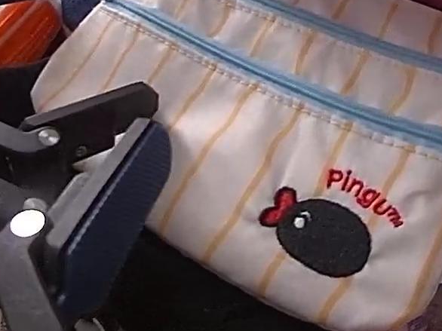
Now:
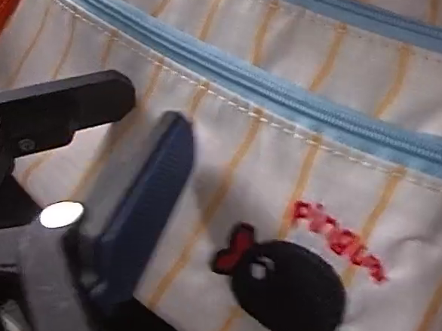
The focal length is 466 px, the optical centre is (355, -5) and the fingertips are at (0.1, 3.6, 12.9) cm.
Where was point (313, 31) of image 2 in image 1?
[343, 54]
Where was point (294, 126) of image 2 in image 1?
[330, 115]
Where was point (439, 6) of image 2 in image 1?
[434, 43]
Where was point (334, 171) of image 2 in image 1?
[361, 147]
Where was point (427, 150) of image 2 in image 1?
[430, 133]
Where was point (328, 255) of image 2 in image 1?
[356, 208]
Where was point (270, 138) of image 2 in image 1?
[309, 124]
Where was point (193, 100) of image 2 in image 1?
[241, 97]
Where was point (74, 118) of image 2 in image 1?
[114, 126]
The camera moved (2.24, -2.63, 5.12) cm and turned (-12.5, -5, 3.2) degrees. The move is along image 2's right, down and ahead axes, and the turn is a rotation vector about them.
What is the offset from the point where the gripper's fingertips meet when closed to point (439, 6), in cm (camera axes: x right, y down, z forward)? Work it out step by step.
Match in image 1: (434, 43)
Lens distortion: small
Corrected for the turn = (434, 43) rotated by (12.5, 5, -3.2) degrees = (477, -65)
Disparity in y = -65 - 6 = -71 px
Pixels from centre = -65 - (-5) = -60 px
Depth = (focal length * move down - pixels from centre * move ahead) / disparity = (466 * (-2.63) - (-60) * 5.12) / (-71) = (-1225.58 - (-307.2)) / (-71) = -918.38 / (-71) = 12.9 cm
Right of the camera = (x - centre x) * depth / focal length = (439 - 355) * 12.9 / 466 = 2.3 cm
Down from the camera = (y - centre y) * depth / focal length = (6 - (-5)) * 12.9 / 466 = 0.3 cm
Offset = (right, down, depth) - fingertips = (2.3, 0.3, 12.9) - (0.1, 3.6, 12.9) = (2.2, -3.3, 0.0) cm
Is that point where the fingertips would close? no
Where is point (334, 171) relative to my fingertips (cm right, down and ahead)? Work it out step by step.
Match in image 1: (361, 147)
Lens distortion: large, but it has little effect on this depth
Corrected for the turn = (361, 147) rotated by (12.5, 5, -3.2) degrees = (406, 39)
Disparity in y = 39 - 171 = -132 px
Pixels from centre = 39 - (-5) = 44 px
Depth = (focal length * move down - pixels from centre * move ahead) / disparity = (466 * (-2.63) - 44 * 5.12) / (-132) = (-1225.58 - 225.28) / (-132) = -1450.86 / (-132) = 11.0 cm
Right of the camera: about -0.5 cm
Down from the camera: about 4.5 cm
Offset = (right, down, depth) - fingertips = (-0.5, 4.5, 11.0) - (0.1, 3.6, 12.9) = (-0.6, 0.9, -1.9) cm
Is that point where the fingertips would close? yes
